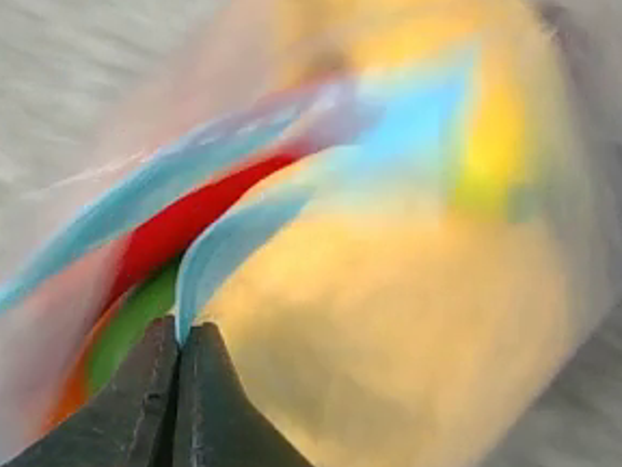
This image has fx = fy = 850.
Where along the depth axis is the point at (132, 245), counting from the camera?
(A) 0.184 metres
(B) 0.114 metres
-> (A) 0.184 metres
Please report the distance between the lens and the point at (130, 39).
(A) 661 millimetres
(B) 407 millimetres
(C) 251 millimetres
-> (B) 407 millimetres
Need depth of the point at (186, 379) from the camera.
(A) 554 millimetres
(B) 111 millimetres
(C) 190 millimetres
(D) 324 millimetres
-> (B) 111 millimetres
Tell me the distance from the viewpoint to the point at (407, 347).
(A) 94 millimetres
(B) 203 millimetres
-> (B) 203 millimetres
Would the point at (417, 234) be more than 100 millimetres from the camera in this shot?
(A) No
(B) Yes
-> (B) Yes
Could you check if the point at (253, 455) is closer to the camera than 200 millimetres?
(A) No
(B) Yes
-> (B) Yes
